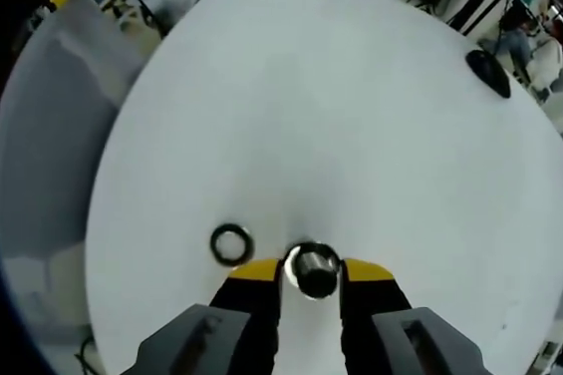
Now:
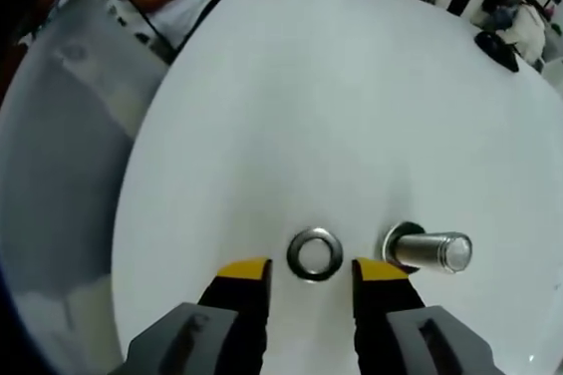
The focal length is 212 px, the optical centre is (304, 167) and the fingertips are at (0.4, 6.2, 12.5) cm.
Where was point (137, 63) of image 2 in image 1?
[122, 51]
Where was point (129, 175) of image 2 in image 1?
[109, 152]
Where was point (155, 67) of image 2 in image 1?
[139, 55]
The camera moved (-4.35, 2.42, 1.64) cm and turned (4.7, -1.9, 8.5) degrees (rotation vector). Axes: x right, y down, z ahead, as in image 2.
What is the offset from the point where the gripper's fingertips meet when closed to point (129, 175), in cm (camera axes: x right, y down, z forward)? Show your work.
Match in image 1: (109, 152)
Lens distortion: too large to triangulate
Depth by eye ≈ 14.1 cm
Right of the camera ≈ -15.6 cm
Down from the camera ≈ 0.7 cm
From the fingertips = (right, down, depth) − fingertips = (-15.6, 0.7, 14.1) − (0.4, 6.2, 12.5) = (-16.0, -5.5, 1.6) cm
Would the fingertips close on that exact spot? no
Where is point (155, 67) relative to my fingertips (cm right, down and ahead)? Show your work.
Match in image 1: (139, 55)
Lens distortion: significant, but it mostly cancels in the depth
With the camera's turn undone = (139, 55) rotated by (-4.7, 1.9, -8.5) degrees = (143, 102)
Disparity in y = 102 − 67 = 35 px
Pixels from centre = 102 − 167 = -65 px
Depth = (focal length × move down − pixels from centre × move ahead) ÷ disparity = (212 × 2.42 − (-65) × 1.64) ÷ 35 = (513.04 − (-106.6)) ÷ 35 = 619.64 ÷ 35 = 17.7 cm
Right of the camera ≈ -16.8 cm
Down from the camera ≈ -11.4 cm
From the fingertips = (right, down, depth) − fingertips = (-16.8, -11.4, 17.7) − (0.4, 6.2, 12.5) = (-17.2, -17.6, 5.2) cm
Would the fingertips close on that exact spot? no
